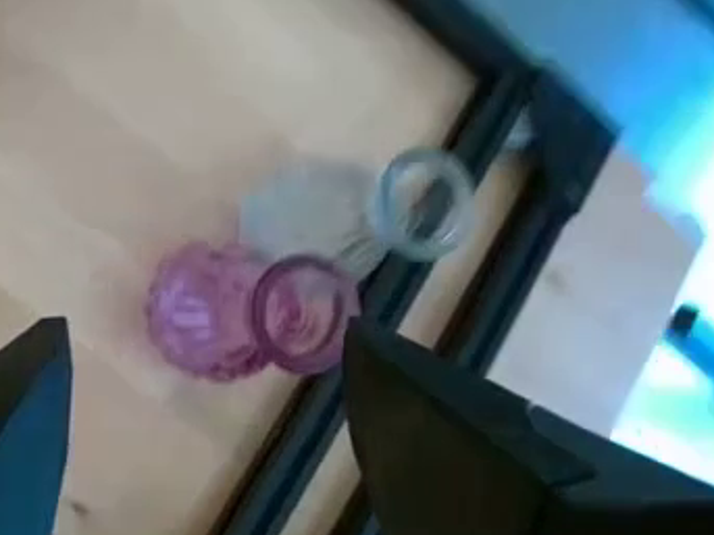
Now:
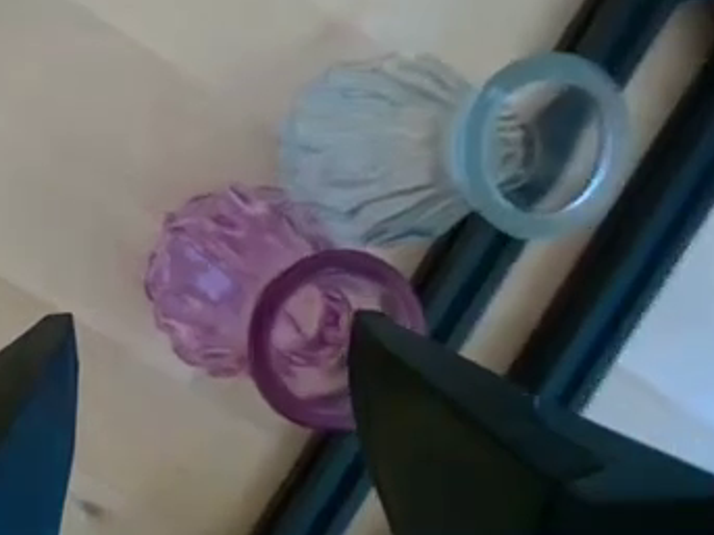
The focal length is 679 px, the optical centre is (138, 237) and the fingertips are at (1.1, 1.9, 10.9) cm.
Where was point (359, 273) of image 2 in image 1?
[320, 271]
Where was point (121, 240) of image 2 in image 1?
[117, 278]
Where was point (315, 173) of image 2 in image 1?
[271, 227]
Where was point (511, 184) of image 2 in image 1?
[411, 227]
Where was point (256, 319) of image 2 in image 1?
[254, 299]
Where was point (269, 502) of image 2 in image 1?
[224, 505]
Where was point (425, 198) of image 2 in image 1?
[354, 242]
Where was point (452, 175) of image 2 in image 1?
[371, 223]
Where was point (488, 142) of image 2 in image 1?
[394, 199]
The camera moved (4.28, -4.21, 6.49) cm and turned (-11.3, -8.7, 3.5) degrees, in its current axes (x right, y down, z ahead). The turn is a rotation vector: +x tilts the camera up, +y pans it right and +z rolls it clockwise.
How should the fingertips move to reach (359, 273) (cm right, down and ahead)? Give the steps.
Same point in image 1: (320, 271)
Lens distortion: small
With the camera's turn undone = (320, 271) rotated by (11.3, 8.7, -3.5) degrees = (437, 119)
Disparity in y = 119 - 273 = -154 px
Pixels from centre = 119 - 237 = -118 px
Depth = (focal length * move down - pixels from centre * move ahead) / disparity = (679 * (-4.21) - (-118) * 6.49) / (-154) = (-2858.59 - (-765.82)) / (-154) = -2092.77 / (-154) = 13.6 cm
Right of the camera = (x - centre x) * depth / focal length = (359 - 138) * 13.6 / 679 = 4.4 cm
Down from the camera = (y - centre y) * depth / focal length = (273 - 237) * 13.6 / 679 = 0.7 cm
Offset = (right, down, depth) - fingertips = (4.4, 0.7, 13.6) - (1.1, 1.9, 10.9) = (3.3, -1.2, 2.7) cm
Between the fingers? no
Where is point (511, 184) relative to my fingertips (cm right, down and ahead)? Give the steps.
Same point in image 1: (411, 227)
Lens distortion: small
With the camera's turn undone = (411, 227) rotated by (11.3, 8.7, -3.5) degrees = (544, 62)
Disparity in y = 62 - 184 = -122 px
Pixels from centre = 62 - 237 = -175 px
Depth = (focal length * move down - pixels from centre * move ahead) / disparity = (679 * (-4.21) - (-175) * 6.49) / (-122) = (-2858.59 - (-1135.75)) / (-122) = -1722.84 / (-122) = 14.1 cm
Right of the camera = (x - centre x) * depth / focal length = (511 - 138) * 14.1 / 679 = 7.7 cm
Down from the camera = (y - centre y) * depth / focal length = (184 - 237) * 14.1 / 679 = -1.1 cm
Offset = (right, down, depth) - fingertips = (7.7, -1.1, 14.1) - (1.1, 1.9, 10.9) = (6.6, -3.0, 3.2) cm
Between the fingers? no
